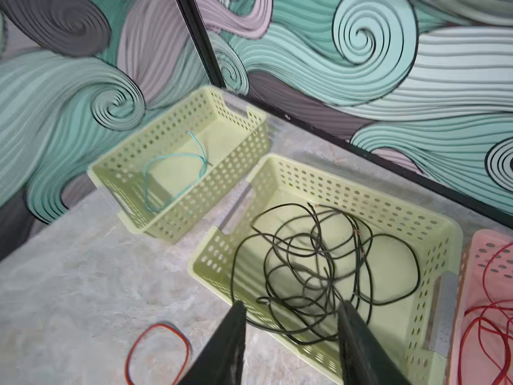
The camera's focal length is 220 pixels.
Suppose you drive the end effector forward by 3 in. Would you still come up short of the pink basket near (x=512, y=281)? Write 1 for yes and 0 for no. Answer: 1
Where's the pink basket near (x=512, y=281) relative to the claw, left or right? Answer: Relative to the end effector, the pink basket near (x=512, y=281) falls on the right.
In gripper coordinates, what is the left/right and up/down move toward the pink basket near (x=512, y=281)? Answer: To line the gripper up with the pink basket near (x=512, y=281) in its own frame, it should move 12.1 in to the right and 5.9 in down.
